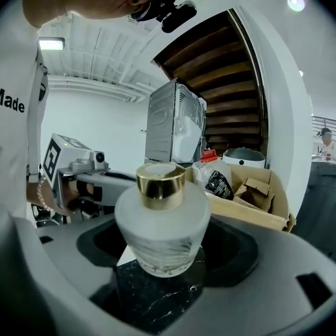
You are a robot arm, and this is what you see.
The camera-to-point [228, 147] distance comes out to 191.3 centimeters.
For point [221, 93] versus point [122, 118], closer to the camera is point [221, 93].
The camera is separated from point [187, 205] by 6.2 centimeters.
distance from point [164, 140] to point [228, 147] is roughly 165.4 centimeters
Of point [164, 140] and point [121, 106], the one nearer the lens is point [164, 140].
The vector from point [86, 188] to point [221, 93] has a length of 183.7 centimeters.
